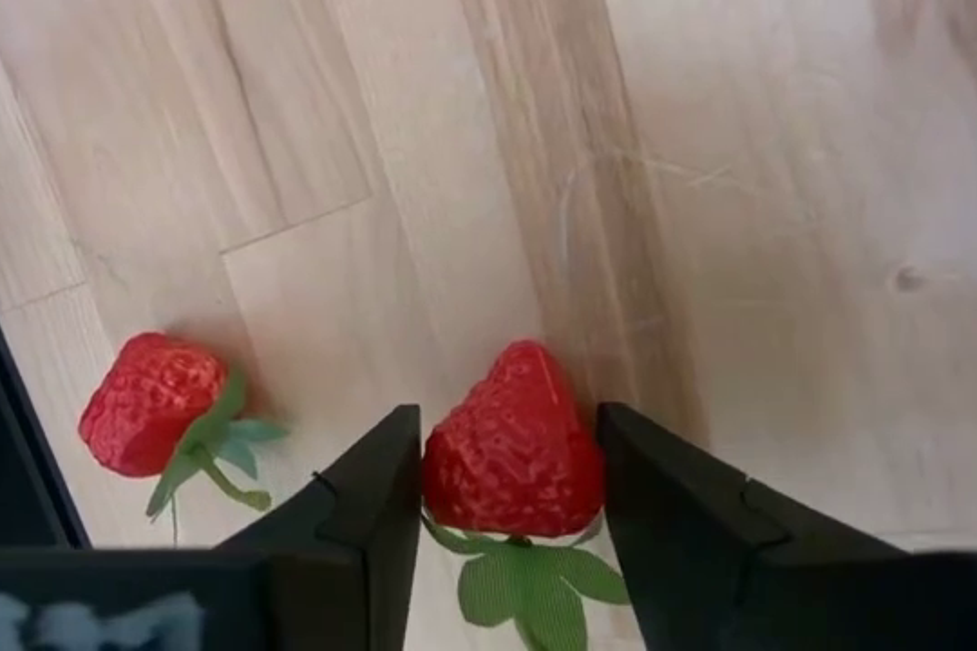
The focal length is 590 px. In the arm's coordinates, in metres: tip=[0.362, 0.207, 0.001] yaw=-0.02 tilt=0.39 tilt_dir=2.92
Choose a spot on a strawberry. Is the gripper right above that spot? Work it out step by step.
Strawberry: pixel (514, 443)
Spot straight below the gripper: (509, 428)
Error right in the image ≈ 0.007 m
Error up in the image ≈ 0.007 m (measured parallel to the ground, though from here the point appears below the landing spot)
Image right, in the arm's axes = (cos(yaw), sin(yaw)) = (cos(-0.02), sin(-0.02)) = (1.000, -0.020)
Image up, in the arm's axes = (-sin(yaw), cos(yaw)) = (0.020, 1.000)
Move = error right * image right + error up * image up = 0.007 * (1.000, -0.020) + 0.007 * (0.020, 1.000) = (0.007, 0.007) m
Target = tip + move = (0.362, 0.207) + (0.007, 0.007) = (0.369, 0.214) m
Length of the move = sqrt(0.007^2 + 0.007^2) = 0.010 m
Lined up (within 0.02 m)? 0.010 < 0.02, so yes
